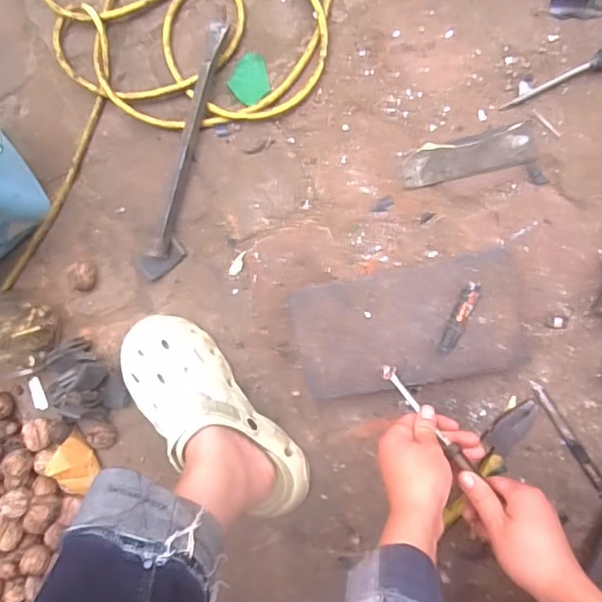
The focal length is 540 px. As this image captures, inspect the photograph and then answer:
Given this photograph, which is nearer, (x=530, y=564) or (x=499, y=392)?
(x=530, y=564)

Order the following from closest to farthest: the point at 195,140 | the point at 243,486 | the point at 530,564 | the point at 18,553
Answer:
the point at 530,564 < the point at 243,486 < the point at 195,140 < the point at 18,553

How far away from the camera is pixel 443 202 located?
0.569 m

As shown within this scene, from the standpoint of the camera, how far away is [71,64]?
618mm

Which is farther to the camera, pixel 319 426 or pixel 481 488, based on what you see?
pixel 319 426

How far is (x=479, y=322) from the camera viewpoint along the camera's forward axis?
0.519m

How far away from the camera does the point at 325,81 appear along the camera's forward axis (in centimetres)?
58.1

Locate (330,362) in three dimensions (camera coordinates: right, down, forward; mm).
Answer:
(31, 64, 553)

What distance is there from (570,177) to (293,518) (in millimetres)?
493

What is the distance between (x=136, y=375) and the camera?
23.41 inches

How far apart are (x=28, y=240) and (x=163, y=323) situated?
0.218m

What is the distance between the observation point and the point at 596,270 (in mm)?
548

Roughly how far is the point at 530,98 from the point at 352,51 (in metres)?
0.190

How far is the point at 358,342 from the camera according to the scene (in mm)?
545

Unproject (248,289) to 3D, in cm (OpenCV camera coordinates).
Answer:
(-6.1, -1.4, 62.1)

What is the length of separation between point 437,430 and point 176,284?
0.338m

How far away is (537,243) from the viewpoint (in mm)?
557

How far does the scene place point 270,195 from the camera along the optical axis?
0.604m

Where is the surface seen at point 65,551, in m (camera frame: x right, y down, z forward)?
(-0.173, 0.184, 0.393)

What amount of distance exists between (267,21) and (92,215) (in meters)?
0.304

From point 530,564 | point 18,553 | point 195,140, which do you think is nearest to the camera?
point 530,564

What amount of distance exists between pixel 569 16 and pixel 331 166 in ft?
0.892
